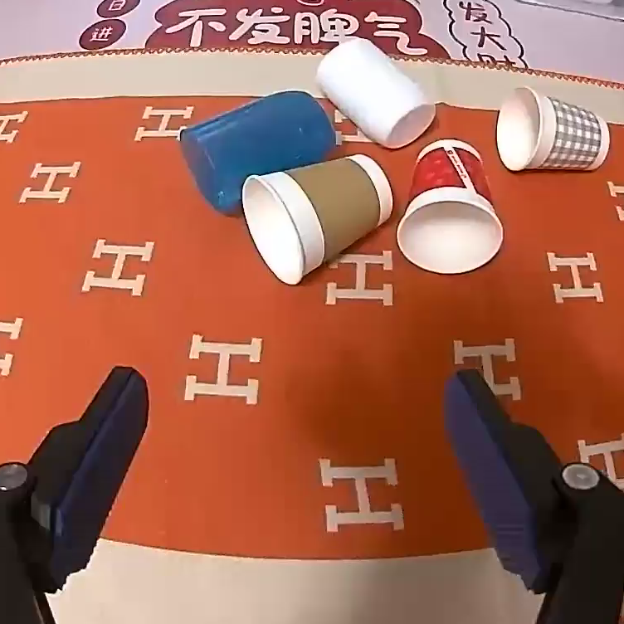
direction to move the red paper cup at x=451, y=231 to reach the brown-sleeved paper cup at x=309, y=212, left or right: left
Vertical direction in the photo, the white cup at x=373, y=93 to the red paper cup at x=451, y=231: down.
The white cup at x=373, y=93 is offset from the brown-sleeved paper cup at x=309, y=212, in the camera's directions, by 0.05m right, 0.10m up and 0.09m forward.
